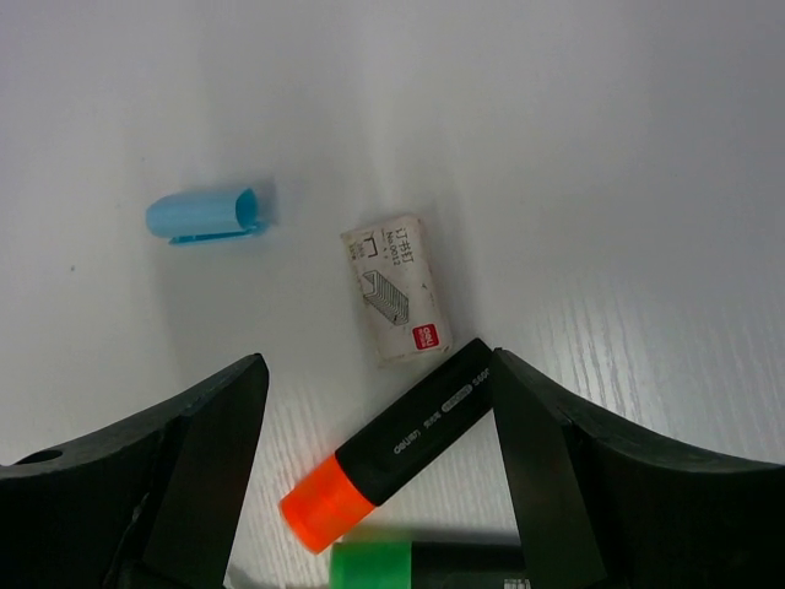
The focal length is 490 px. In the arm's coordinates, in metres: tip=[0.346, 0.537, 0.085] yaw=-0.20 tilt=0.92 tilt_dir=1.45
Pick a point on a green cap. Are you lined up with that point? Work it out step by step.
Green cap: at (363, 565)
Spot straight below the gripper: (390, 353)
Offset right in the picture ~ -0.013 m
Offset up in the picture ~ -0.083 m
Picture right, in the arm's axes = (cos(yaw), sin(yaw)) = (cos(-0.20), sin(-0.20)) = (0.980, -0.199)
Picture up, in the arm's axes = (-sin(yaw), cos(yaw)) = (0.199, 0.980)
Move = offset right * picture right + offset up * picture up = -0.013 * (0.980, -0.199) + (-0.083) * (0.199, 0.980) = (-0.029, -0.079) m
New position = tip + move = (0.346, 0.537) + (-0.029, -0.079) = (0.317, 0.458) m
Length of the move = sqrt((-0.029)**2 + (-0.079)**2) = 0.084 m
Lined up (within 0.02 m)? 0.084 >= 0.02, so no
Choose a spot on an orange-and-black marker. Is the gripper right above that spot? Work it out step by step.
Orange-and-black marker: at (383, 457)
Spot straight below the gripper: (390, 353)
Offset right in the picture ~ -0.003 m
Offset up in the picture ~ -0.039 m
Picture right, in the arm's axes = (cos(yaw), sin(yaw)) = (cos(-0.20), sin(-0.20)) = (0.980, -0.199)
Picture up, in the arm's axes = (-sin(yaw), cos(yaw)) = (0.199, 0.980)
Move = offset right * picture right + offset up * picture up = -0.003 * (0.980, -0.199) + (-0.039) * (0.199, 0.980) = (-0.011, -0.038) m
New position = tip + move = (0.346, 0.537) + (-0.011, -0.038) = (0.335, 0.499) m
Length of the move = sqrt((-0.011)**2 + (-0.038)**2) = 0.040 m
Lined up (within 0.02 m)? 0.040 >= 0.02, so no
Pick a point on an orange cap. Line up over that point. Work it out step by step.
Orange cap: at (323, 508)
Spot straight below the gripper: (390, 353)
Offset right in the picture ~ -0.028 m
Offset up in the picture ~ -0.060 m
Picture right, in the arm's axes = (cos(yaw), sin(yaw)) = (cos(-0.20), sin(-0.20)) = (0.980, -0.199)
Picture up, in the arm's axes = (-sin(yaw), cos(yaw)) = (0.199, 0.980)
Move = offset right * picture right + offset up * picture up = -0.028 * (0.980, -0.199) + (-0.060) * (0.199, 0.980) = (-0.039, -0.053) m
New position = tip + move = (0.346, 0.537) + (-0.039, -0.053) = (0.307, 0.484) m
Length of the move = sqrt((-0.039)**2 + (-0.053)**2) = 0.066 m
Already lined up (within 0.02 m)? 0.066 >= 0.02, so no
